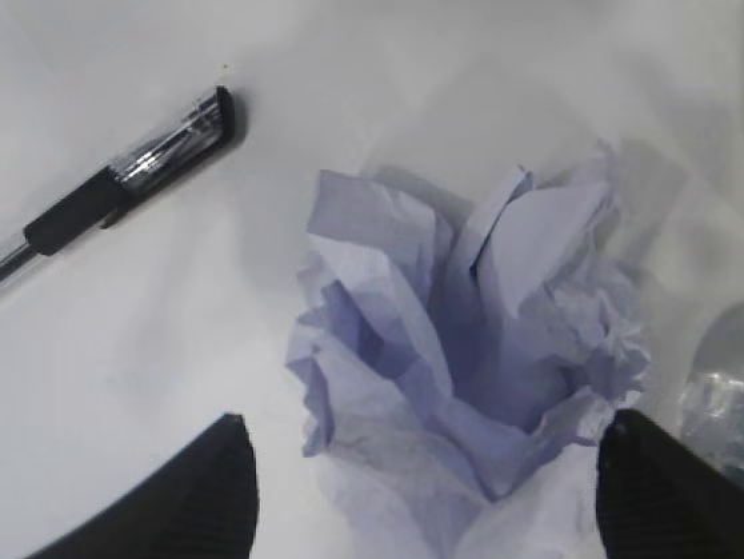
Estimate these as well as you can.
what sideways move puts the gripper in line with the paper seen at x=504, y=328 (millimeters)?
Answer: 21 to the right
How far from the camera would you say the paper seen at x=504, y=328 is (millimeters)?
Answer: 158
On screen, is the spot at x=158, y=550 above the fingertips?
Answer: no
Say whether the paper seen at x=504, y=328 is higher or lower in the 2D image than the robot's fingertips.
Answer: higher
